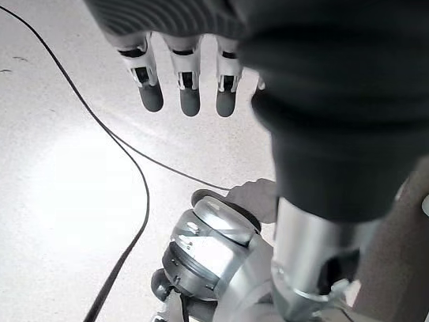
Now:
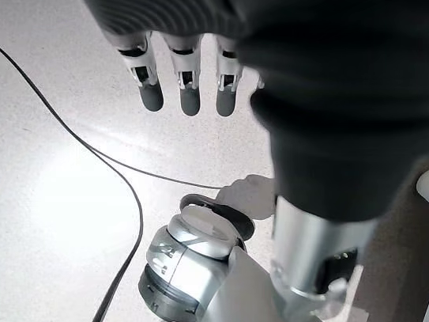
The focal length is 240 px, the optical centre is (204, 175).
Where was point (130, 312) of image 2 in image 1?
[132, 298]
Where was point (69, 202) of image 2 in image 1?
[86, 184]
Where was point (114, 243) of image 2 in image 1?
[125, 228]
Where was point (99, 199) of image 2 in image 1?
[115, 185]
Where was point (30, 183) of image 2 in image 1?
[50, 162]
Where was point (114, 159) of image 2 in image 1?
[133, 148]
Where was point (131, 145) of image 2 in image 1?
[151, 136]
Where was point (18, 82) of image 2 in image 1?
[51, 65]
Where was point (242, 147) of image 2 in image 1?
[256, 150]
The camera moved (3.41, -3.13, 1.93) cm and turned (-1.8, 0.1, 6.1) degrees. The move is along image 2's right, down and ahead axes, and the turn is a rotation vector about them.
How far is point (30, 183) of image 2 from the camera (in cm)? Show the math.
Same point in image 1: (50, 162)
Lens distortion: small
Corrected for the turn = (50, 162) rotated by (1.8, -0.1, -6.1) degrees = (48, 171)
Shift in x = 48 - 30 = 18 px
Pixels from centre = 48 - 204 = -156 px
Depth = (focal length * move right - pixels from centre * move ahead) / shift = (240 * 3.41 - (-156) * 1.93) / 18 = (818.4 - (-301.08)) / 18 = 1119.48 / 18 = 62.2 cm
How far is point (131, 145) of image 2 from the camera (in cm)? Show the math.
Same point in image 1: (151, 136)
Lens distortion: small
Corrected for the turn = (151, 136) rotated by (1.8, -0.1, -6.1) degrees = (146, 134)
Shift in x = 146 - 131 = 15 px
Pixels from centre = 146 - 204 = -58 px
Depth = (focal length * move right - pixels from centre * move ahead) / shift = (240 * 3.41 - (-58) * 1.93) / 15 = (818.4 - (-111.94)) / 15 = 930.34 / 15 = 62.0 cm
